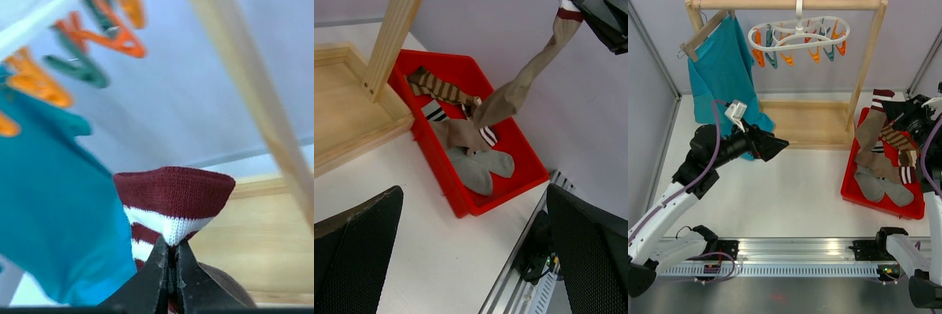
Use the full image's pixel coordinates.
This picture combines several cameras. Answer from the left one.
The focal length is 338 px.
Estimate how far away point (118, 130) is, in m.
0.81
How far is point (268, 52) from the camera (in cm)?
56.8
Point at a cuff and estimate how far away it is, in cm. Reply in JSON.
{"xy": [174, 193], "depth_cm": 13.2}
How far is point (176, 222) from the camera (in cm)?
13.1
